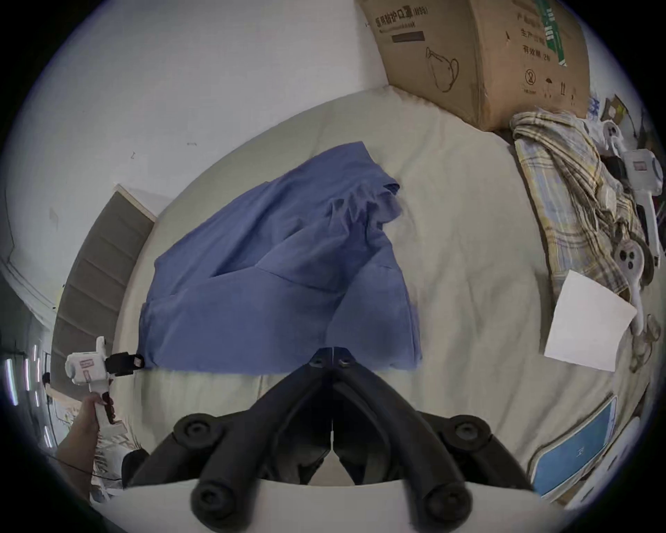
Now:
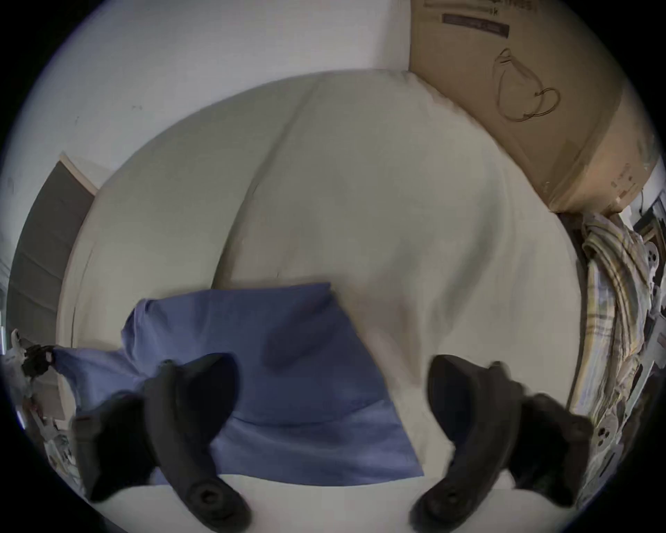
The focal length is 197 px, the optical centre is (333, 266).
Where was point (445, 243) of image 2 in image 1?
[401, 152]
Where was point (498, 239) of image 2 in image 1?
[432, 145]
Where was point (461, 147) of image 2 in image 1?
[414, 120]
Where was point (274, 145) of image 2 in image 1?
[316, 145]
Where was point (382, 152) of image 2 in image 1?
[370, 133]
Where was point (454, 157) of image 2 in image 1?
[408, 125]
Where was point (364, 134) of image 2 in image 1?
[360, 129]
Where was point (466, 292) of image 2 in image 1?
[413, 163]
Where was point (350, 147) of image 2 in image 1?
[354, 136]
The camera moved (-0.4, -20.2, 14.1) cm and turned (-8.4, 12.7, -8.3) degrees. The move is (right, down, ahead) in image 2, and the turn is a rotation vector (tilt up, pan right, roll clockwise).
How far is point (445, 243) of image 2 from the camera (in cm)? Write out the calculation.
In image 1: (401, 152)
Lens distortion: too large to triangulate
Depth by eye ≈ 13.7 cm
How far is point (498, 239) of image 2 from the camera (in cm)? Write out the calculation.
In image 1: (432, 145)
Lens distortion: too large to triangulate
Depth by eye ≈ 13.3 cm
